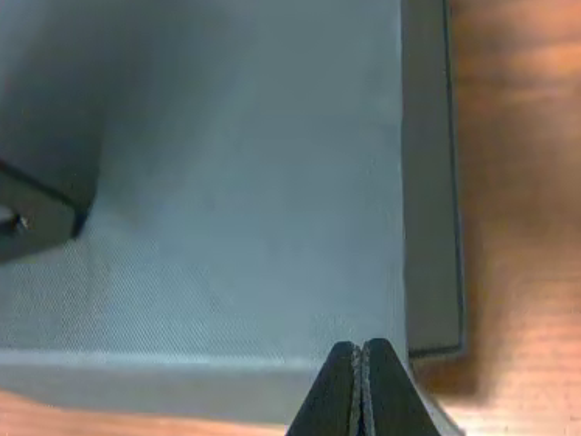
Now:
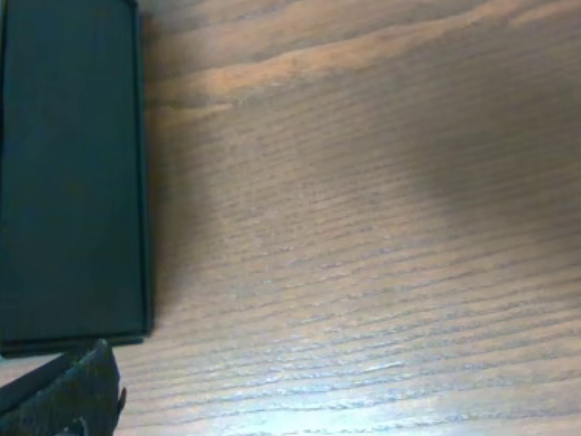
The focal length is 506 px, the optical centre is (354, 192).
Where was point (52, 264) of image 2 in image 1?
[424, 257]
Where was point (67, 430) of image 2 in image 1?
on the gripper
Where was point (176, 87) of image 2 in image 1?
[494, 65]
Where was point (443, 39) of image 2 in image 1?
out of view
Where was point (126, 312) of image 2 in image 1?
[451, 322]
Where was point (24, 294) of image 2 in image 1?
[415, 291]
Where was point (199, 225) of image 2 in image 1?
[528, 229]
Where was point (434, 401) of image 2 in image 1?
out of view
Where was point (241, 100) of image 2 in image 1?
out of view
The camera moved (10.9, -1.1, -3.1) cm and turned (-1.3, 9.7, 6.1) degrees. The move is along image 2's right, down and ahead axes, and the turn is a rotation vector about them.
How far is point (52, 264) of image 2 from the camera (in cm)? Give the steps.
Same point in image 1: (424, 257)
Lens distortion: small
Corrected for the turn = (424, 257) rotated by (1.3, -9.7, -6.1) degrees = (344, 242)
Parallax in x = 344 - 52 = 292 px
Pixels from centre = 344 - 354 = -10 px
Depth = (focal length × move right - pixels from centre × move ahead) / parallax = (506 × 10.9 - (-10) × (-3.1)) / 292 = (5515.4 - 31) / 292 = 5484.4 / 292 = 18.8 cm
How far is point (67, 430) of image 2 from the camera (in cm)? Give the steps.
Same point in image 1: it moves with the camera, so can't triangulate
Depth ≈ 8.2 cm
